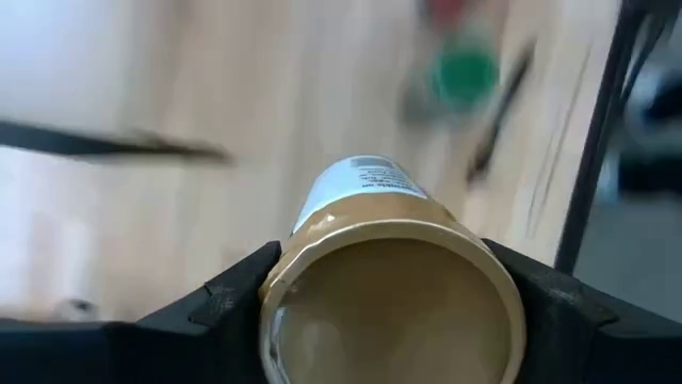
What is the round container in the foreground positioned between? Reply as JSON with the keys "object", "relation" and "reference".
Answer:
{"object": "round container", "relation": "between", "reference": "black gripper fingers"}
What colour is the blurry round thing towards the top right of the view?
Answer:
Green
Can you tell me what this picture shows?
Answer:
A black gripper holds a tan round container with a white label above a blurry, pale wood-like surface with a few other items on it.
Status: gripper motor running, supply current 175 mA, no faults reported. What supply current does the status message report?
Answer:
The reported supply current is 175 mA.
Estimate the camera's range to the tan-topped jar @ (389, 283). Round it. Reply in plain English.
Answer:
Roughly 8 cm.
